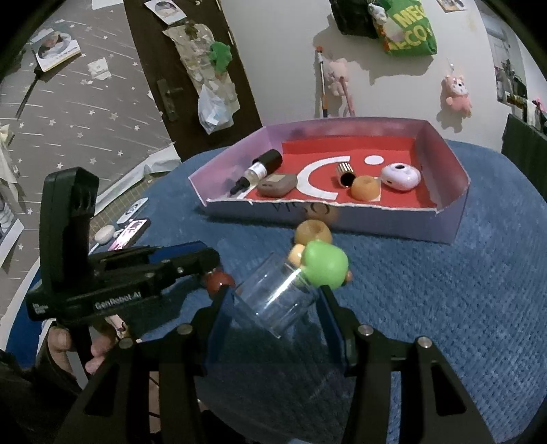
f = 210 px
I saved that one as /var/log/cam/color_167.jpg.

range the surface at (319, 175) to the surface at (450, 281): 24.0cm
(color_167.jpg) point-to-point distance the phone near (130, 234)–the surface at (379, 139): 48.2cm
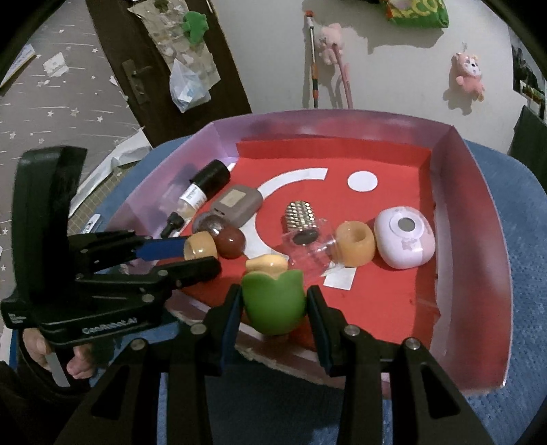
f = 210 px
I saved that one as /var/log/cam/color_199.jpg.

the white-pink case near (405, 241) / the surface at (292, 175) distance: 15.5cm
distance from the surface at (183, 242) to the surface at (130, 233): 5.6cm
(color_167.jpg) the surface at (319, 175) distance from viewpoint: 30.8cm
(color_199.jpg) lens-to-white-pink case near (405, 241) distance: 12.1cm
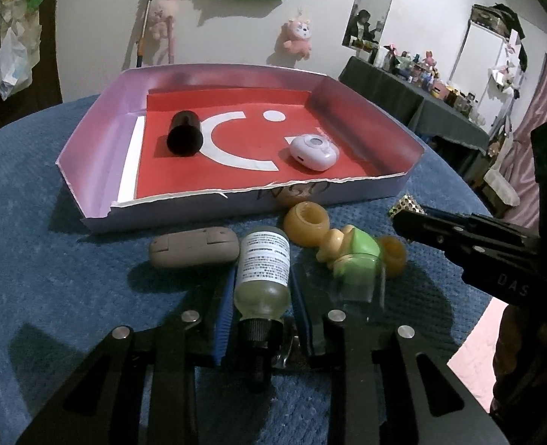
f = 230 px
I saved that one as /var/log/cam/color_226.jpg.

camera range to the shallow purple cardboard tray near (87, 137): 12.9cm
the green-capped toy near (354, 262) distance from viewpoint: 14.1cm
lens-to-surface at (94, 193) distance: 14.4cm
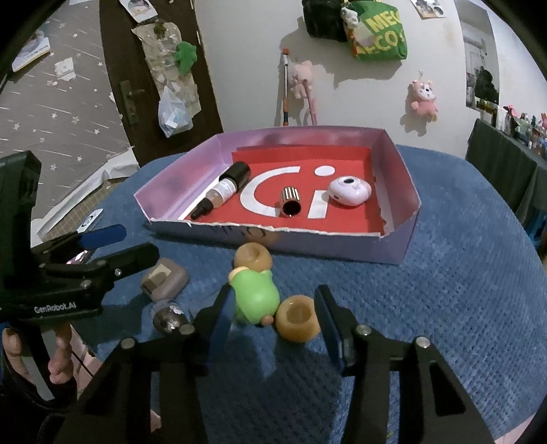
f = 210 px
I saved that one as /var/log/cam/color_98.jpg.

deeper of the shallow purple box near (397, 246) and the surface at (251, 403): the shallow purple box near (397, 246)
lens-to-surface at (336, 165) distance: 32.0cm
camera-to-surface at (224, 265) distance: 20.8cm
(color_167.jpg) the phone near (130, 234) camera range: 33.1cm
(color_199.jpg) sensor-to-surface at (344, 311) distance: 13.0cm
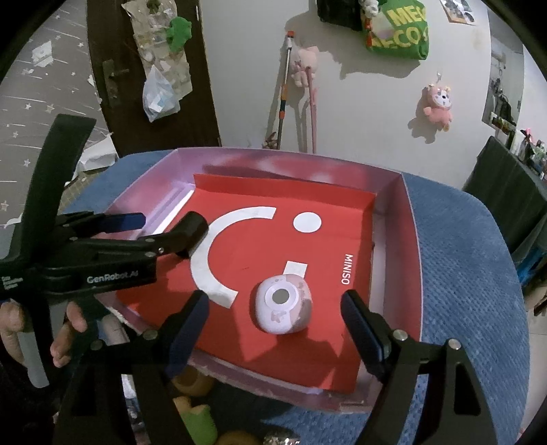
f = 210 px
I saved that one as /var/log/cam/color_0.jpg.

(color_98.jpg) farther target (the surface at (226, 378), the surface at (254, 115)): the surface at (254, 115)
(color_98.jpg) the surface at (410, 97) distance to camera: 84.3cm
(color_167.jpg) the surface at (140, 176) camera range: 76.9cm
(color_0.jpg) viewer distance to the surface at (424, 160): 98.1cm
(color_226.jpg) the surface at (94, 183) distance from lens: 14.5cm
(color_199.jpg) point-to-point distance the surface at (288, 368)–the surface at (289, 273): 4.9cm
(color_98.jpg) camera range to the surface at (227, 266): 20.6cm
